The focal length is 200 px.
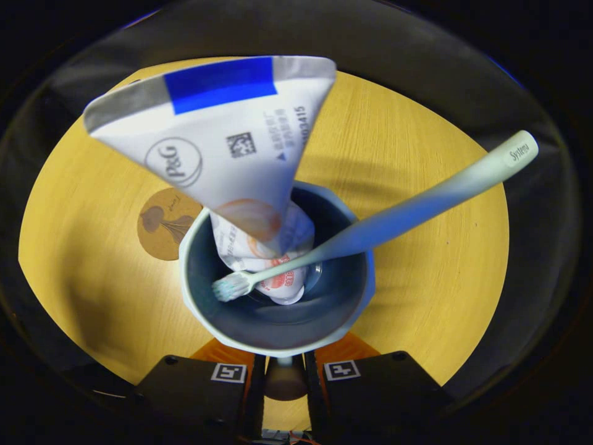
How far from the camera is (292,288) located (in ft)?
0.319

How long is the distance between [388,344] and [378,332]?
1.10 inches

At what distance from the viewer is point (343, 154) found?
0.216 m

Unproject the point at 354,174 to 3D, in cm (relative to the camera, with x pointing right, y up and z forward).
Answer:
(6.5, 6.1, 21.0)

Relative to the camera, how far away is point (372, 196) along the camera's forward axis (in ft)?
0.676

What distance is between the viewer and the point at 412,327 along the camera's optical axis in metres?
0.173

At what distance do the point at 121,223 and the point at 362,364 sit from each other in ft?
0.865

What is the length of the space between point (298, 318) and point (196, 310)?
0.057 meters

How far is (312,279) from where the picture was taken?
0.132 meters

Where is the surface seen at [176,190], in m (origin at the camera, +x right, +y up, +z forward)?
(-0.129, 0.041, 0.183)

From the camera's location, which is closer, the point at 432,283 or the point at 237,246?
the point at 237,246

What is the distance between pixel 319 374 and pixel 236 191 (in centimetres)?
8.8

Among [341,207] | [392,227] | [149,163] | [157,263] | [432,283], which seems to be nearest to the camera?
[149,163]

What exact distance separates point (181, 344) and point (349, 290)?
0.187 meters

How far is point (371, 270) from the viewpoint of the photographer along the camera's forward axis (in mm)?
78

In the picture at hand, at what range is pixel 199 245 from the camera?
7.9 cm

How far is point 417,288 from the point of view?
186 mm

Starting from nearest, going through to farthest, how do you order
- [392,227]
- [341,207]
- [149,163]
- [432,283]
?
1. [149,163]
2. [392,227]
3. [341,207]
4. [432,283]

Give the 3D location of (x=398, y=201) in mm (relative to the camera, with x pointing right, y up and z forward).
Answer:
(119, 28, 209)

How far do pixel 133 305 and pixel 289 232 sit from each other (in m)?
0.215

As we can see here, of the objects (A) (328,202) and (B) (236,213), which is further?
(A) (328,202)

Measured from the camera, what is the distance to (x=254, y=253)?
7.6cm

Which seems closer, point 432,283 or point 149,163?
point 149,163
